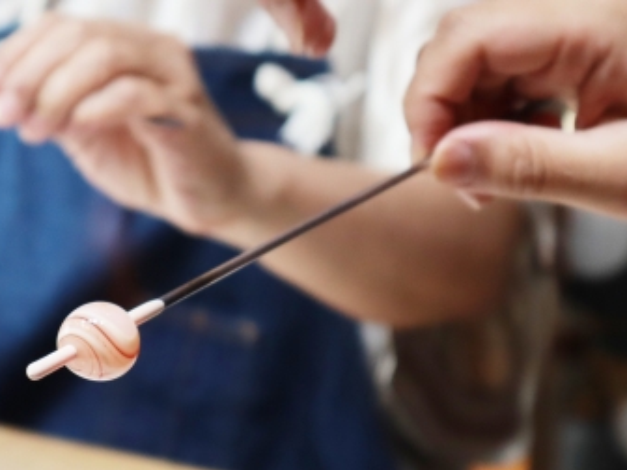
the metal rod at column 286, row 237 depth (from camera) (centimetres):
69.6
